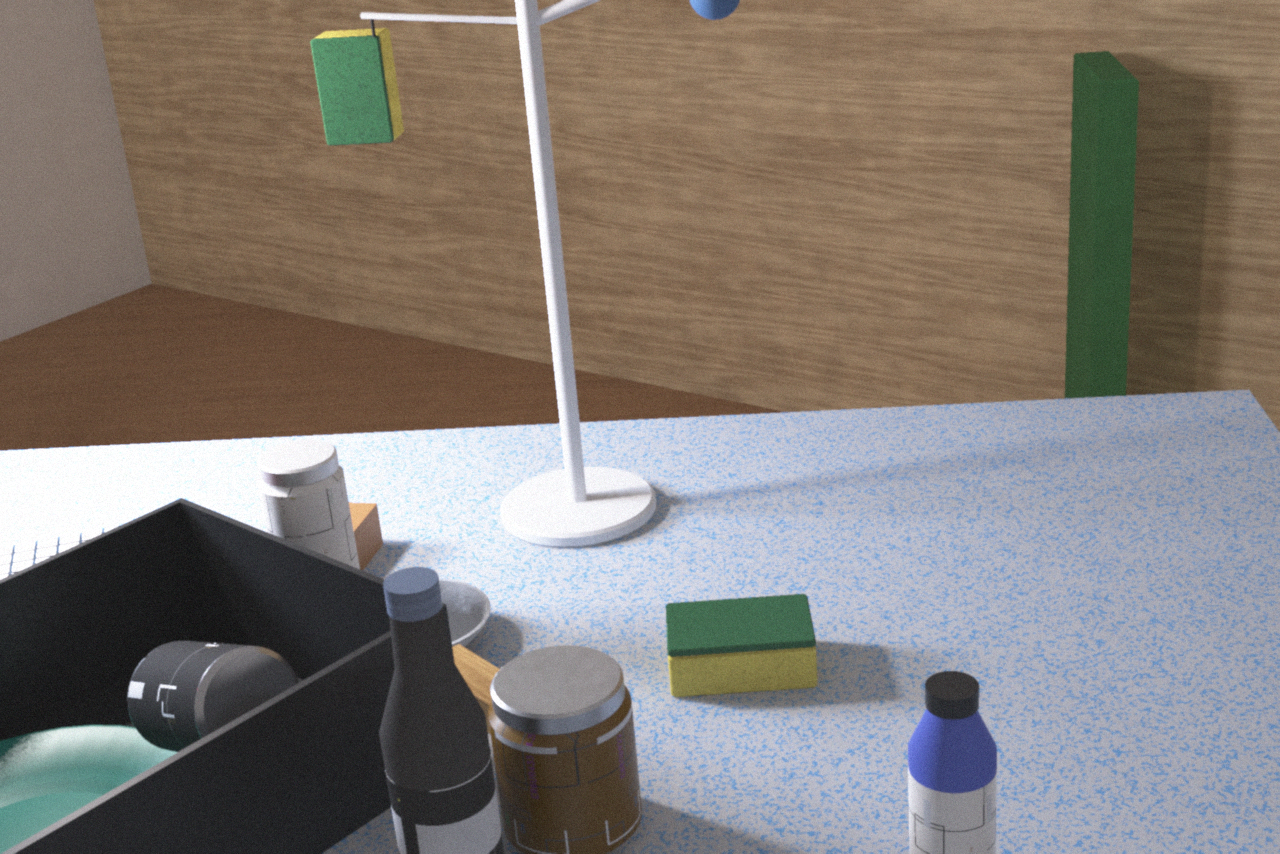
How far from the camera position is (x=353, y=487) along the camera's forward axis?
1.570 m

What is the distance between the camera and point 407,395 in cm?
399.8

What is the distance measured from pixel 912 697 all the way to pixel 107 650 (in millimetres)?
600

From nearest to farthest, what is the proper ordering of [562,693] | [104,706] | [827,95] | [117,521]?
[562,693], [104,706], [117,521], [827,95]

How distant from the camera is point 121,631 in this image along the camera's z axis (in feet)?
4.164

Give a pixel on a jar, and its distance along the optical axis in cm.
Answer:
(565, 752), 99.9 cm

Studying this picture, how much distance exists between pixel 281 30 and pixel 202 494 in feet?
9.535

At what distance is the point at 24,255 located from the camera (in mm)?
4608

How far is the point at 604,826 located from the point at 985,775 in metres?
0.238

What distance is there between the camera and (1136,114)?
273.0cm

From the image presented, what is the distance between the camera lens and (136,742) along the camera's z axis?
1159mm

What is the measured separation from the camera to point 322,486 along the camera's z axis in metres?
1.263

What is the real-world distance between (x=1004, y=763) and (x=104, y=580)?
66.4cm

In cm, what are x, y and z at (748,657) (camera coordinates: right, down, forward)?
(7.7, 16.3, 118.5)

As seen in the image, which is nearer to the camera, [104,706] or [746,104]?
[104,706]

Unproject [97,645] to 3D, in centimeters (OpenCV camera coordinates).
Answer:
(-40.7, 16.4, 125.5)

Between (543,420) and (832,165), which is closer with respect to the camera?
(832,165)

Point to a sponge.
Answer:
[357,86]

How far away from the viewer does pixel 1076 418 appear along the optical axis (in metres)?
1.585
